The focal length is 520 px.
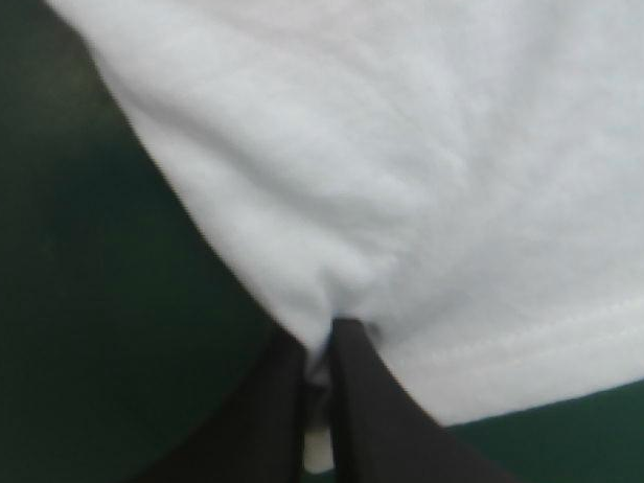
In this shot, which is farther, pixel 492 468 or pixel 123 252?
pixel 123 252

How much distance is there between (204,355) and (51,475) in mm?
53

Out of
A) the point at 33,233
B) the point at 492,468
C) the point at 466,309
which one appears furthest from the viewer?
the point at 466,309

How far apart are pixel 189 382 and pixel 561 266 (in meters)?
0.080

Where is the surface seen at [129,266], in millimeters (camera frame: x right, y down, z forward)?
(-34, 4, 91)

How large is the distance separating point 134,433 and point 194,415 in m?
0.014

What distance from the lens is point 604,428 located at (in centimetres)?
13.1

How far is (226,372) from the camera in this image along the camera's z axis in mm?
109

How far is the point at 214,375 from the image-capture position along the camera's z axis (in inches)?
4.30

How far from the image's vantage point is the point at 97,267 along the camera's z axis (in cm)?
9.1

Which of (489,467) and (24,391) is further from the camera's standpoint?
(24,391)

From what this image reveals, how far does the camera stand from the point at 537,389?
118 mm

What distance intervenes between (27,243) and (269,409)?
49 mm

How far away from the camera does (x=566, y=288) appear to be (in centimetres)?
11.1

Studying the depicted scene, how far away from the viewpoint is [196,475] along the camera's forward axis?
0.062 meters

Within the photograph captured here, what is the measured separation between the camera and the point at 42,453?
0.118m

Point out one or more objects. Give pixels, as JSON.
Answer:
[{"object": "T-shirt", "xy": [406, 180]}]

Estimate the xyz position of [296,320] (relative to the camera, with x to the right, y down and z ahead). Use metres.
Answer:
(-0.005, 0.015, 0.101)
